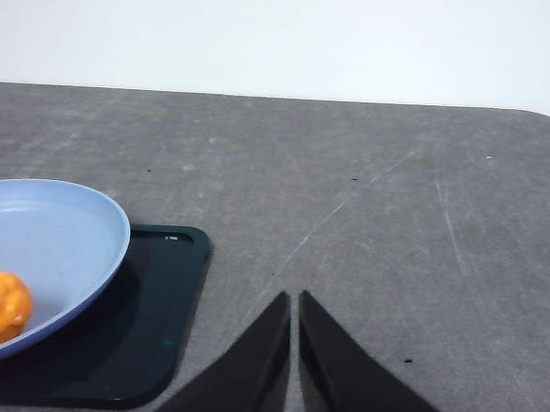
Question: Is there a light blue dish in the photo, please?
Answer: Yes, there is.

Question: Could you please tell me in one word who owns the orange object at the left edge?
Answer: Unknown

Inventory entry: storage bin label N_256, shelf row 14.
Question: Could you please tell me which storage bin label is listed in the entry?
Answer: N_256

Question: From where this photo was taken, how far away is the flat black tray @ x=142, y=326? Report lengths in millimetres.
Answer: 276 mm

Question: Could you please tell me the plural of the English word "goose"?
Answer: It is "geese".

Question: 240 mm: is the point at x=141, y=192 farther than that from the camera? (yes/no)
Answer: Yes

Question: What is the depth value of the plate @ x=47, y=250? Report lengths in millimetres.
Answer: 331 mm

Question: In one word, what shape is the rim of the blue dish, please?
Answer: Round

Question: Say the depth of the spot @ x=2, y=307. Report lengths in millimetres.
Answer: 232 mm

